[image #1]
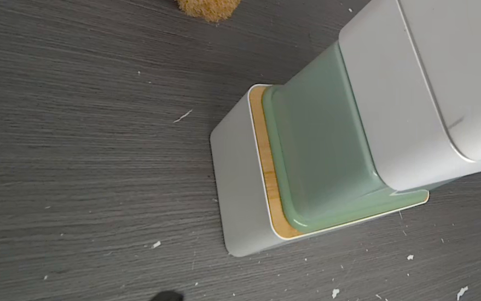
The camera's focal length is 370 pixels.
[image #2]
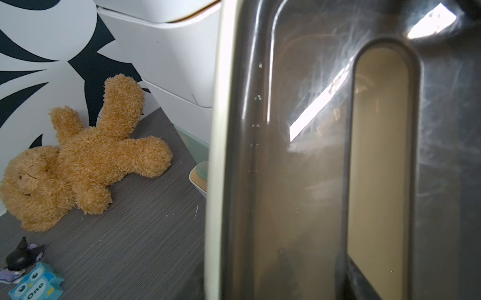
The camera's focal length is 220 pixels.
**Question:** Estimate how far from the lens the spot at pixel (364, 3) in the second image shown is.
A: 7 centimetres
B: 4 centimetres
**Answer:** A: 7 centimetres

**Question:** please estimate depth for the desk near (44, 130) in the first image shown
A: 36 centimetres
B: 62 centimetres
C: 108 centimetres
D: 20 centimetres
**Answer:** A: 36 centimetres

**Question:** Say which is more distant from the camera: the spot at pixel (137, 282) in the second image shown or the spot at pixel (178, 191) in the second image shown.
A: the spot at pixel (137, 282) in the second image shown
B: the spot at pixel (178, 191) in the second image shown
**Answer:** B: the spot at pixel (178, 191) in the second image shown

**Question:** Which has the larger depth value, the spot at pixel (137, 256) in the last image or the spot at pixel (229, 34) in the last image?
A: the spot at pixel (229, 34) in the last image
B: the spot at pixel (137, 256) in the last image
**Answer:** B: the spot at pixel (137, 256) in the last image

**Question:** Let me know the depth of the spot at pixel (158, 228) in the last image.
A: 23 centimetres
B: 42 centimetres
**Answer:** B: 42 centimetres

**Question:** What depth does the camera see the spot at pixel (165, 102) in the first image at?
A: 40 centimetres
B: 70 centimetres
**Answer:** A: 40 centimetres

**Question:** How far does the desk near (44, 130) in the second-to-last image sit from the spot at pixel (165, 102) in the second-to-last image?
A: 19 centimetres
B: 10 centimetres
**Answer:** B: 10 centimetres

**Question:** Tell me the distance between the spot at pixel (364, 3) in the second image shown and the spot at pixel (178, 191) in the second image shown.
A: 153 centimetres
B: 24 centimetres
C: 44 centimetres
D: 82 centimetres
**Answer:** C: 44 centimetres

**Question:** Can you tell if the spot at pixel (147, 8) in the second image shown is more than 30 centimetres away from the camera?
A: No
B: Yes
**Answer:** A: No

